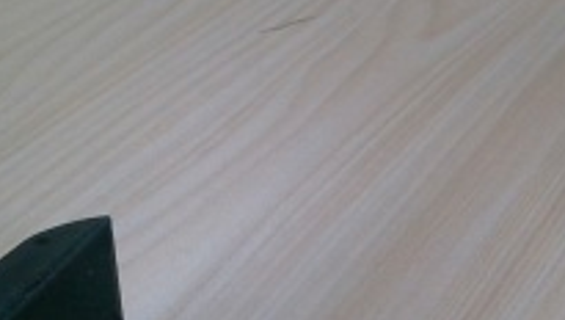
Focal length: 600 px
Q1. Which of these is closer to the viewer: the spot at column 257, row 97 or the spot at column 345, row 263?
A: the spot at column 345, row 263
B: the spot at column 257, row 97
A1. A

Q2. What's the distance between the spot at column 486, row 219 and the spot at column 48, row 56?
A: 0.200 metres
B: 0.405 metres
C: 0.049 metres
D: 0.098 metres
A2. A

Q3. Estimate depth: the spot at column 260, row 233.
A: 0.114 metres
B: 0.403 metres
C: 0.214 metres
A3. C

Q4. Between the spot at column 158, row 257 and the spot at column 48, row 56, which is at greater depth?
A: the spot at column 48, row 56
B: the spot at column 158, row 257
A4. A

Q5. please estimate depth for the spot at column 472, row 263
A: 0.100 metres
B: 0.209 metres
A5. B

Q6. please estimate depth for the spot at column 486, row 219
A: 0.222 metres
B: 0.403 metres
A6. A

